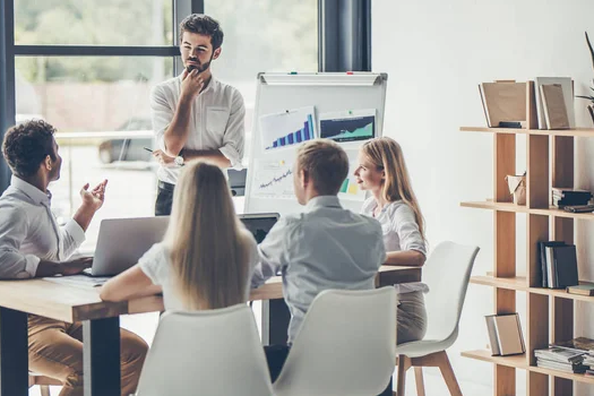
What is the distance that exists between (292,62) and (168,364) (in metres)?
3.51

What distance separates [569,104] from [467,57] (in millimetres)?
868

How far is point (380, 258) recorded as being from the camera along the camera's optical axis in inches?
126

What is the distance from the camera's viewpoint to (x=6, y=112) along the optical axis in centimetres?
491

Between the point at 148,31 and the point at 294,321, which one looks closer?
the point at 294,321

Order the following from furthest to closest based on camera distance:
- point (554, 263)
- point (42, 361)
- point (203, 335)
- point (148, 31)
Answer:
point (148, 31) > point (554, 263) > point (42, 361) > point (203, 335)

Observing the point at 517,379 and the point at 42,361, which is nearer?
the point at 42,361

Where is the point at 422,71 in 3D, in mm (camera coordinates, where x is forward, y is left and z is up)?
(5506, -699, 703)

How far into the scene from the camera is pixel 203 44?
183 inches

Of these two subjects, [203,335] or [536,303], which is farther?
[536,303]

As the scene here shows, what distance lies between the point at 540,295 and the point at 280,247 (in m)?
2.02

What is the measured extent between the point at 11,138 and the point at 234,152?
1510mm

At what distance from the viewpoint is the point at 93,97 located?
526cm

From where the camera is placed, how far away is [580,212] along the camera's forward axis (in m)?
4.37

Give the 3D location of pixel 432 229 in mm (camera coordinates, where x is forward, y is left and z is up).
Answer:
(5525, -758, -174)

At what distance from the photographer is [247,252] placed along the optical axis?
2931 mm

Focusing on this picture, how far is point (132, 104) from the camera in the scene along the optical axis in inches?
212

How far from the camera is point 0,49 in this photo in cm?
491

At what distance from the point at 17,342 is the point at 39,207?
481 mm

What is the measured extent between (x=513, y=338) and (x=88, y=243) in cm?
226

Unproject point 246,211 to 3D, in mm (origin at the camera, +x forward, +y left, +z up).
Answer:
(5345, 276, -70)

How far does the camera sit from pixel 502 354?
4764mm

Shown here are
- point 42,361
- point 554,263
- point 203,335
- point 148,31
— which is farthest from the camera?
point 148,31
